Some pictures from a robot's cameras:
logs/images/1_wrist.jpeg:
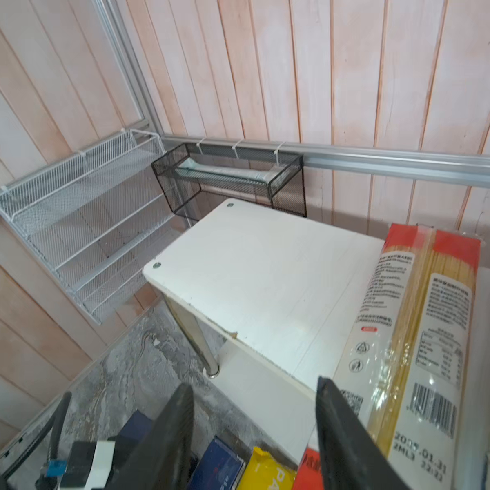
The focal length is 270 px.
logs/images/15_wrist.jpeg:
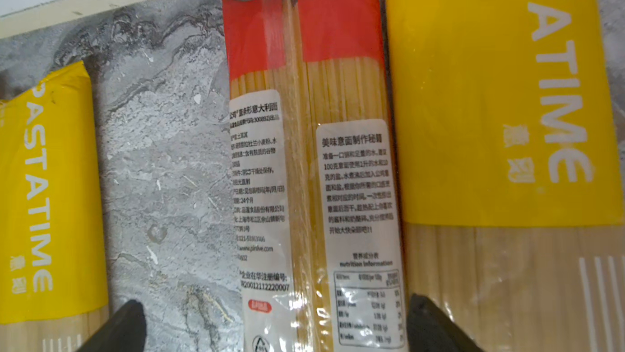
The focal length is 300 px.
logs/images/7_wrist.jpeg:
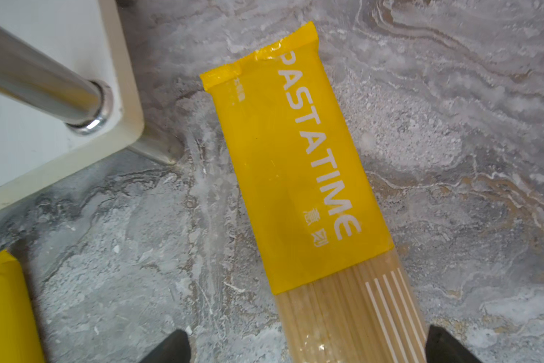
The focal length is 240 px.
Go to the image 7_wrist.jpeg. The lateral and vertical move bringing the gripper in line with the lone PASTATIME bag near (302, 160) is 0.0 centimetres right and 4.0 centimetres up.
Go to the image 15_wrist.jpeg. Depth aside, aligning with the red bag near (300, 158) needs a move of 1.5 centimetres right and 1.6 centimetres up.
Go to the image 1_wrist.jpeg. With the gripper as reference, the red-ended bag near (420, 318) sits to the right.
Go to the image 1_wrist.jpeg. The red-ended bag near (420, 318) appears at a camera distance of 22.5 centimetres.
